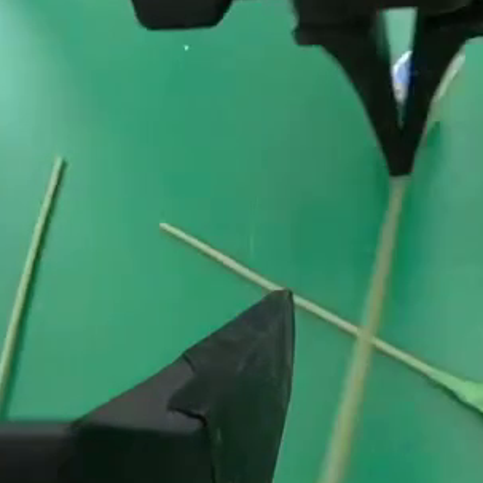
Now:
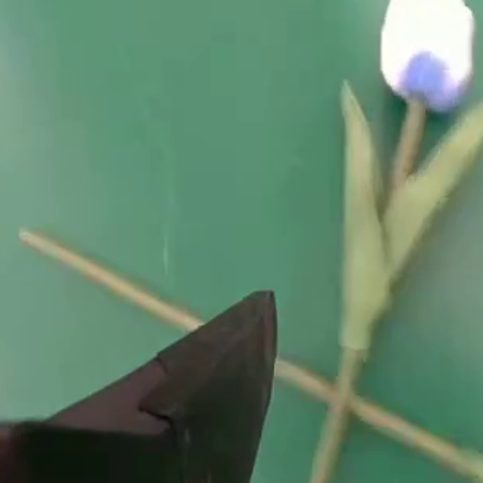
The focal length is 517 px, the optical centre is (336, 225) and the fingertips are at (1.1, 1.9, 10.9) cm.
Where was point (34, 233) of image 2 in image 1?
[169, 224]
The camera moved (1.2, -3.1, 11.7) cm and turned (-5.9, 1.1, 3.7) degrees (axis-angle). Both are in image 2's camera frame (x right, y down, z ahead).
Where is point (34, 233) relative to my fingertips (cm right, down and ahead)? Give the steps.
Match in image 1: (169, 224)
Lens distortion: small
With the camera's turn undone = (169, 224) rotated by (5.9, -1.1, -3.7) degrees = (156, 182)
Shift in x = 156 - 34 = 122 px
Pixels from centre = 156 - 336 = -180 px
Depth = (focal length * move right - pixels from centre * move ahead) / shift = (517 * 1.2 - (-180) * 11.7) / 122 = (620.4 - (-2106)) / 122 = 2726.4 / 122 = 22.3 cm
Right of the camera = (x - centre x) * depth / focal length = (34 - 336) * 22.3 / 517 = -13.0 cm
Down from the camera = (y - centre y) * depth / focal length = (233 - 225) * 22.3 / 517 = 0.3 cm
From the fingertips = (right, down, depth) - fingertips = (-13.0, 0.3, 22.3) - (1.1, 1.9, 10.9) = (-14.1, -1.6, 11.4) cm
Would closing now pinch that exact spot? no
